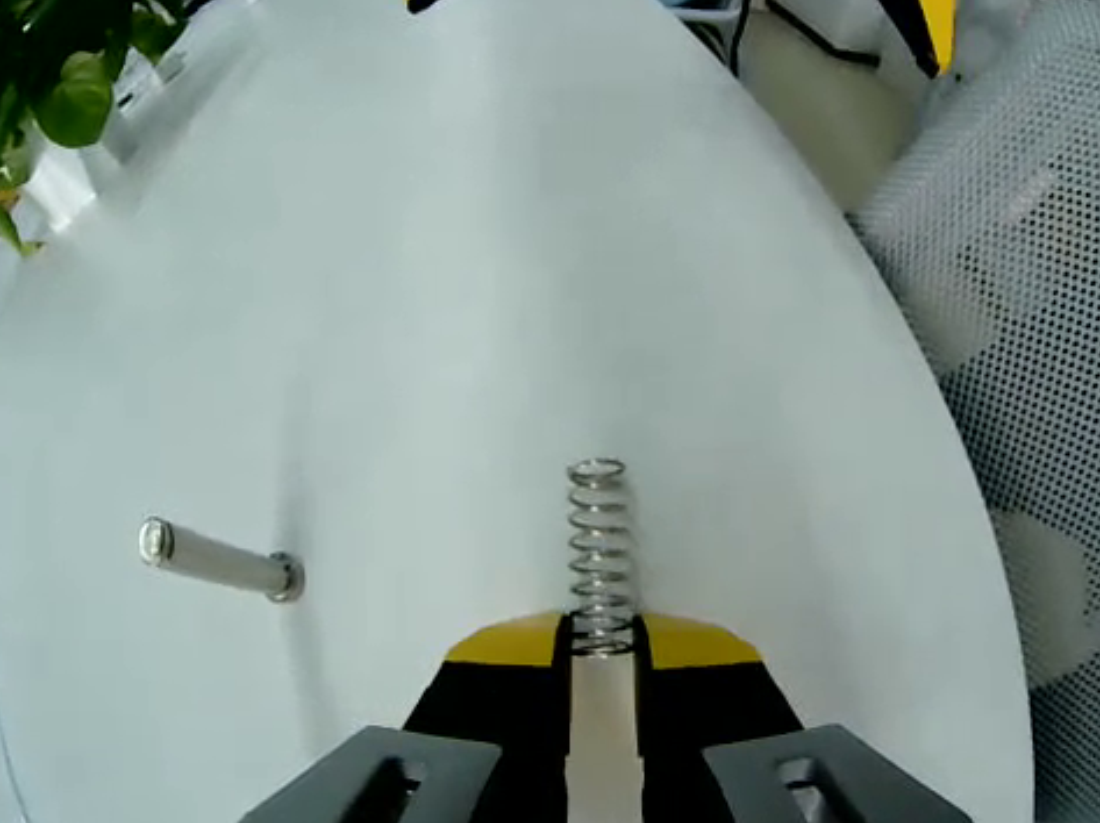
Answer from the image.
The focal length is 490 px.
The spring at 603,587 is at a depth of 120 mm.
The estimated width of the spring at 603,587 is 15 mm.
